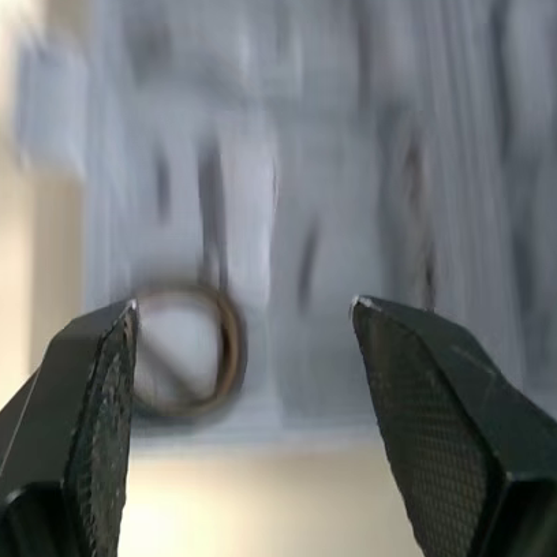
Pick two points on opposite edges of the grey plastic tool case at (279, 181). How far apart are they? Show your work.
Physical span ≈ 13.8 cm
Edges: (86, 201), (501, 160)
Span in pixels = √((501 - 86)² + (201 - 160)²) = 417 px
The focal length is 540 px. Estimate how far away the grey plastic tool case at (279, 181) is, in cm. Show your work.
Distance from the camera = focal length × physical span / span in pixels = 540 × 13.8 / 417 = 17.9 cm
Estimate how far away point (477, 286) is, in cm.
17.3
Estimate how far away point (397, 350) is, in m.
0.08
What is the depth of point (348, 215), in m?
0.17
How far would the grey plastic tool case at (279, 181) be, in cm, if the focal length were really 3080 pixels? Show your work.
Distance from the camera = focal length × physical span / span in pixels = 3080 × 13.8 / 417 = 101.9 cm
